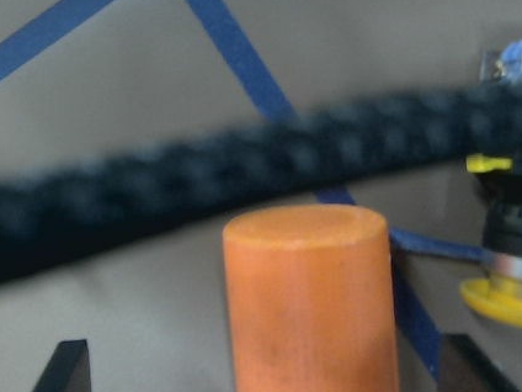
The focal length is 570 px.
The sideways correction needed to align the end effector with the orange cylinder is 11 mm to the right.
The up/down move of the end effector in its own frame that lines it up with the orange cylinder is 25 mm up.
